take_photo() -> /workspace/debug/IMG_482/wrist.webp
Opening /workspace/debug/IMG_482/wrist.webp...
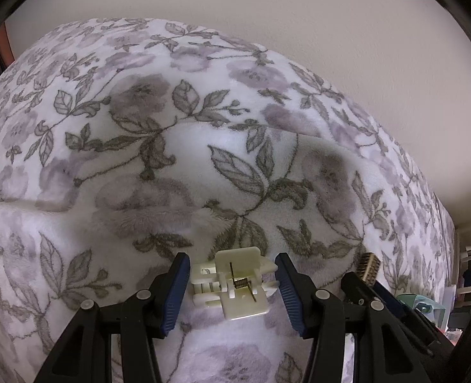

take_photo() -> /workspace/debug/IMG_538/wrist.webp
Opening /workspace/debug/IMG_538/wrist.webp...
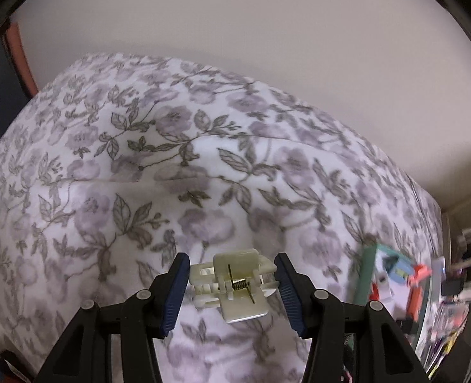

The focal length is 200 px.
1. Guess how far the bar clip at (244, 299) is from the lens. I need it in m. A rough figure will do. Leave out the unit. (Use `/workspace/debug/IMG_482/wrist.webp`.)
0.09
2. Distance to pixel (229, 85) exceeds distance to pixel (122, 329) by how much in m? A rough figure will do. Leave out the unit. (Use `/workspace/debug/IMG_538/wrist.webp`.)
0.31
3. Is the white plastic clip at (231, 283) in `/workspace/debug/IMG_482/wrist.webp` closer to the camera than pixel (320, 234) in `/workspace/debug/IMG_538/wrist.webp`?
Yes
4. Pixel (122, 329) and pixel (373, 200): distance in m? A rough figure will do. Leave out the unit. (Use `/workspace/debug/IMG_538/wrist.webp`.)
0.39
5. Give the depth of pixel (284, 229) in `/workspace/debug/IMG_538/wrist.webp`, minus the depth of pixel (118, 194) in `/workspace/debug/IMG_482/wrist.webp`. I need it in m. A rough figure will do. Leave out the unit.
0.12
